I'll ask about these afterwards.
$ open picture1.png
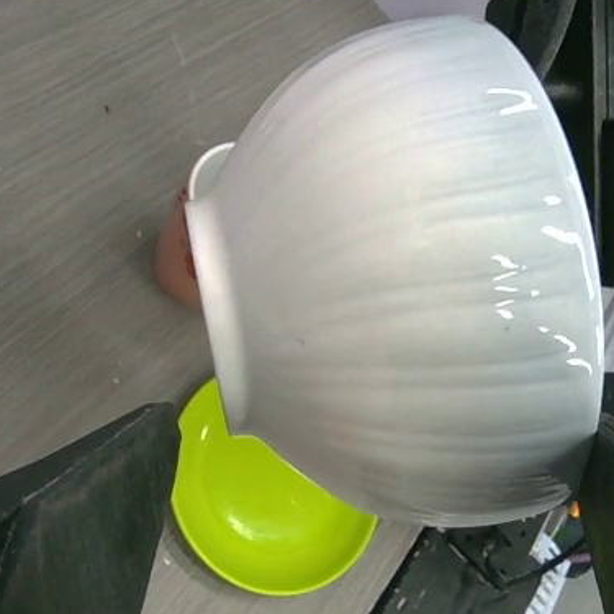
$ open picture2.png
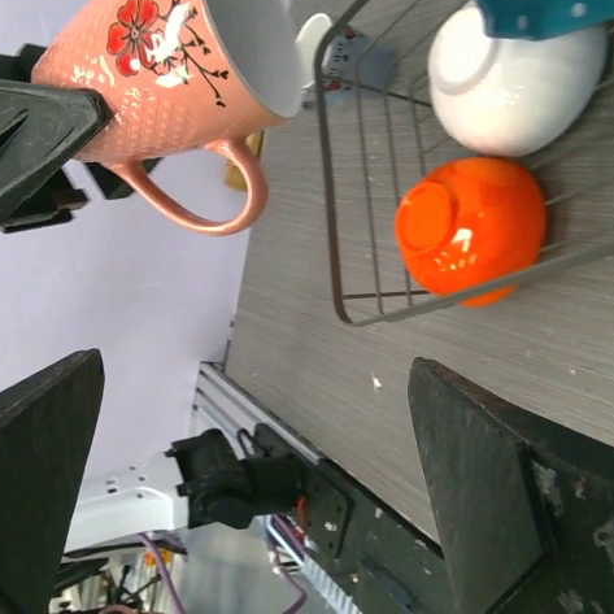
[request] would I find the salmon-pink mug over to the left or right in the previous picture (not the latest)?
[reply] Left
